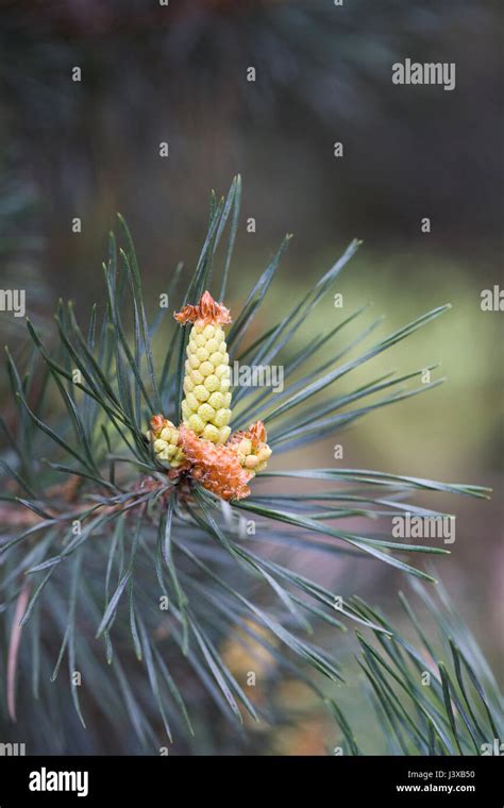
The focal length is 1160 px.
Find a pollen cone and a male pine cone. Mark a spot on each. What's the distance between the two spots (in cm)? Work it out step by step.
Pollen cone: at (206, 371), depth: about 21.5 cm
Male pine cone: at (208, 413), depth: about 21.9 cm
Offset in the image plane: about 0.8 cm
Depth offset = 21.9 - 21.5 = 0.4 cm
Total distance = sqrt(offset in the image plane^2 + depth offset^2) = sqrt(0.8^2 + 0.4^2) = 0.9 cm
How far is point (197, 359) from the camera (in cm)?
21.5
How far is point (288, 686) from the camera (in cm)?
31.6
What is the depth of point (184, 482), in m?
0.228
